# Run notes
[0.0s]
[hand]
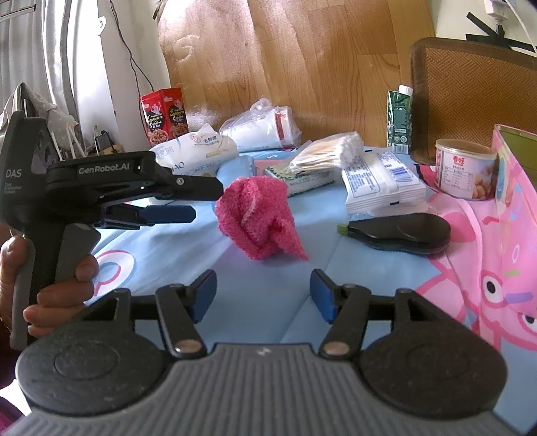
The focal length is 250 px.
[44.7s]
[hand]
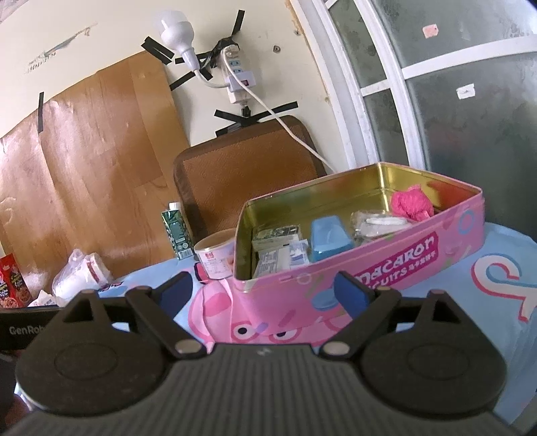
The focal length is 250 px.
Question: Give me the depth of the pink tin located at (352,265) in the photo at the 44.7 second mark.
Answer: ~20.7 centimeters

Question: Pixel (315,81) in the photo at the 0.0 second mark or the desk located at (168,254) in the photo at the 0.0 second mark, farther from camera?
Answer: pixel (315,81) in the photo at the 0.0 second mark

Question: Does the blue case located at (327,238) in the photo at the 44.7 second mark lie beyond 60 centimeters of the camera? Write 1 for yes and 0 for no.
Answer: 0

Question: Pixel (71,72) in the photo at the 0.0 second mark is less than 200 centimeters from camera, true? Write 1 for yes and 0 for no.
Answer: 1

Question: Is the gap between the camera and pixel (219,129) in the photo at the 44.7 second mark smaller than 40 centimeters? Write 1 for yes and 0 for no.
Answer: 0

